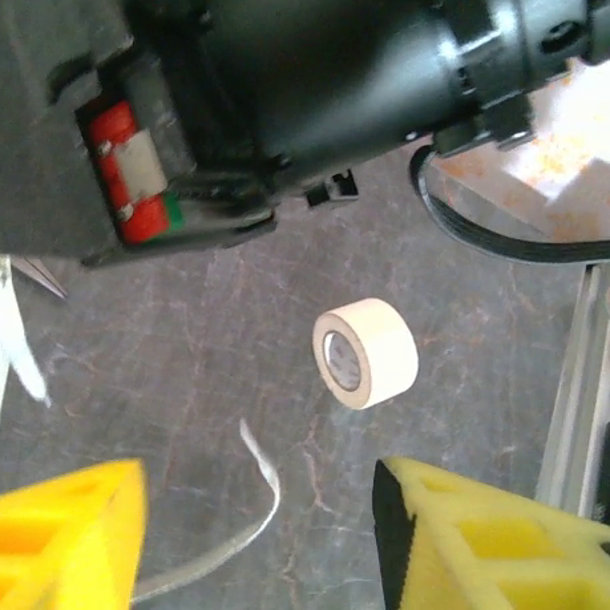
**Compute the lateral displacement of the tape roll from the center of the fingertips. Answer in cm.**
6.6 cm to the right

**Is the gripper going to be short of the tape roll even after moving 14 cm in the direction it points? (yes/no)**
yes

